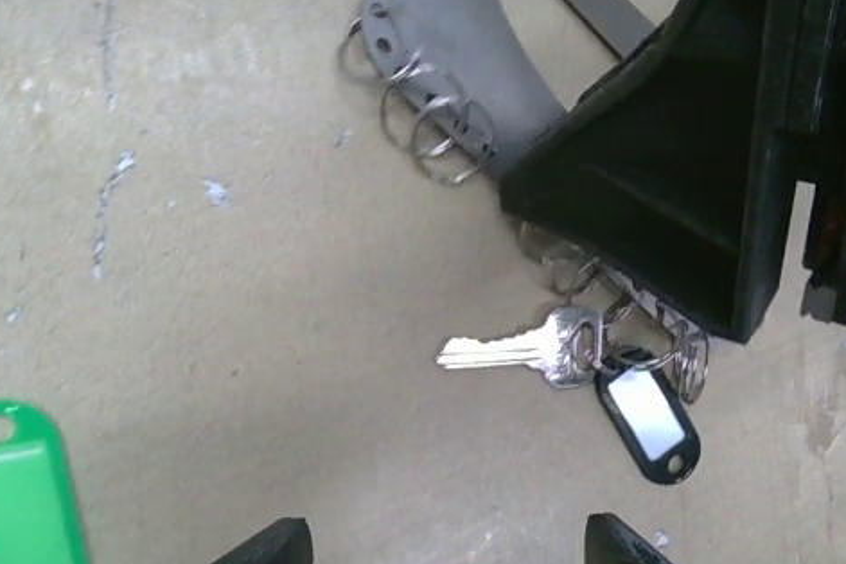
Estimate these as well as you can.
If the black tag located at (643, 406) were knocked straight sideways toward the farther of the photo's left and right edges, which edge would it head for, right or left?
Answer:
left
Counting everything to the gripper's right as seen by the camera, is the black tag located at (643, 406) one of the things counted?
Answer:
yes
